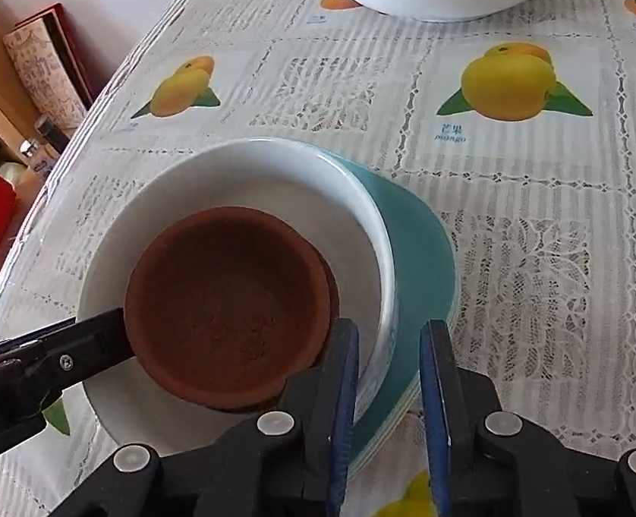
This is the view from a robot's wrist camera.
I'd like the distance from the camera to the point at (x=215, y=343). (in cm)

16 centimeters

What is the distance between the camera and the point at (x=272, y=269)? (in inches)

6 inches

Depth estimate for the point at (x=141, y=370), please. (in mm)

164 millimeters

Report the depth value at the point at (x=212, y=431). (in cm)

15 centimeters

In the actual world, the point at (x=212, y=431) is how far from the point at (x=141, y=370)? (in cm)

4 centimeters

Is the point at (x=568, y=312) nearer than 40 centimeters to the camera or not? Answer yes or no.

Yes

